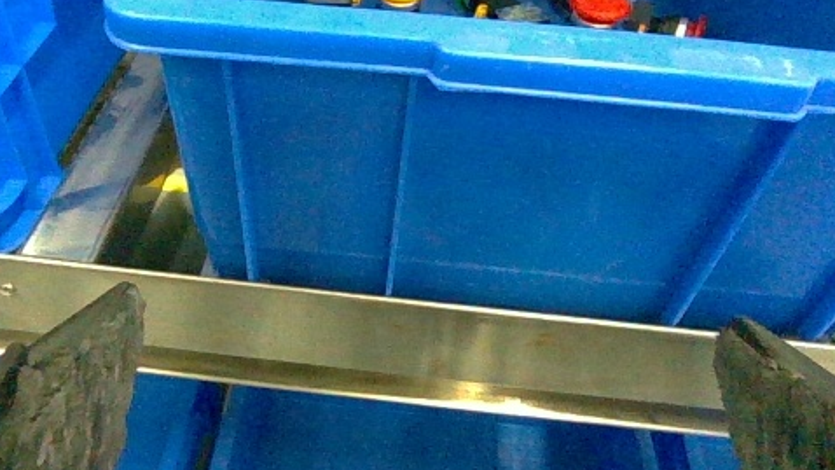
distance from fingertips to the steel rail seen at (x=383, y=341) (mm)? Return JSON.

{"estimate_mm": 222}

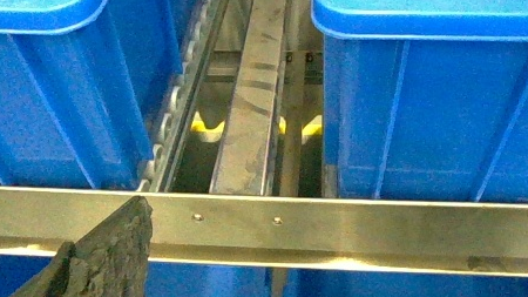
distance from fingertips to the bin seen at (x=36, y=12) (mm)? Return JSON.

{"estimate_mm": 185}

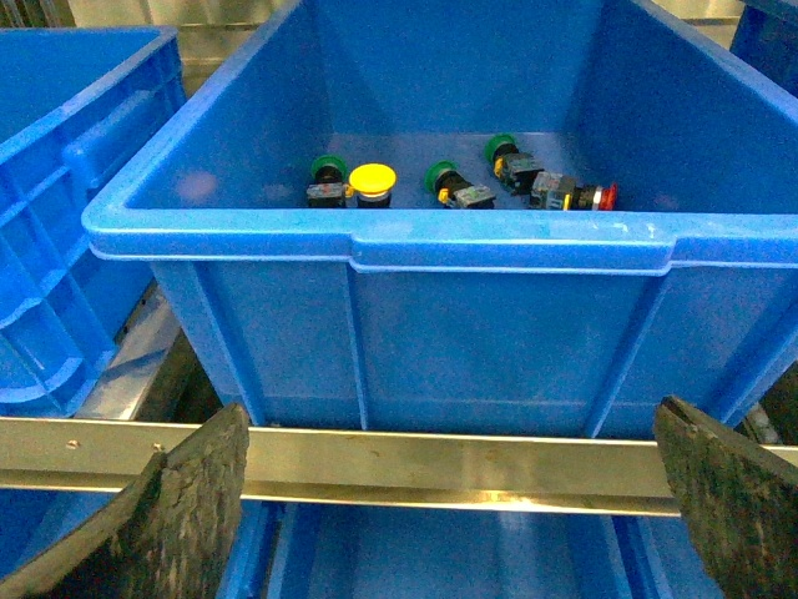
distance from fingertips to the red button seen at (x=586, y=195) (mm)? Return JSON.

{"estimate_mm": 407}

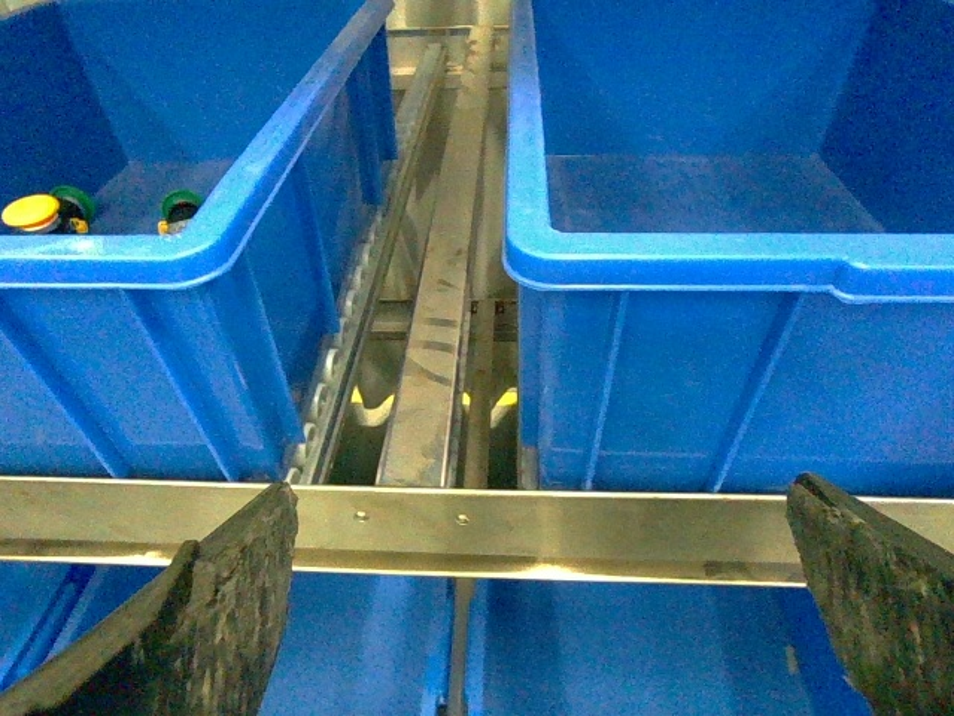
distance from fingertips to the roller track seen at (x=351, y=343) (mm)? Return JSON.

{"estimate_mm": 326}

